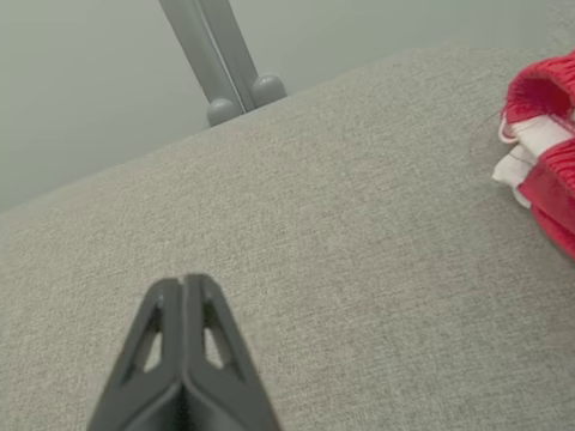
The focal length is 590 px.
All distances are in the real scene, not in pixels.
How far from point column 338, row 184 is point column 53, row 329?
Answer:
Roughly 0.170 meters.
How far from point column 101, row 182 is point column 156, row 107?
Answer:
Roughly 0.243 meters.
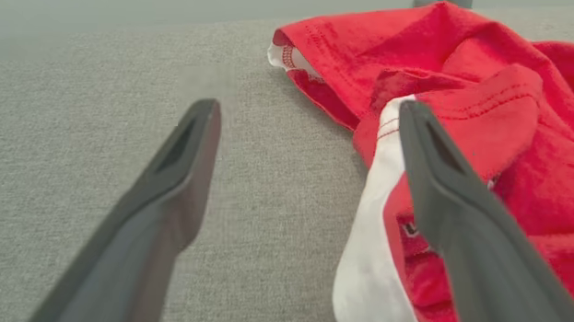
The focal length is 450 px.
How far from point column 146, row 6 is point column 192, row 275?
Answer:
Roughly 0.504 meters.
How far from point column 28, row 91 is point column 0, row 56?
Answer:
Roughly 0.070 meters.
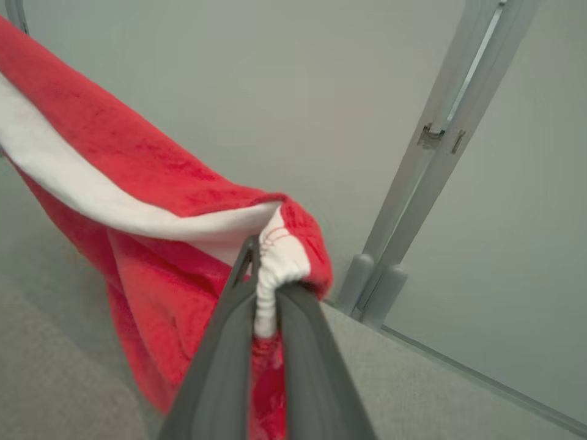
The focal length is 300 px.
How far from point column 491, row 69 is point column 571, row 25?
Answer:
Roughly 0.072 meters.
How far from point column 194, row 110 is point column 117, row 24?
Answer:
Roughly 0.214 meters.
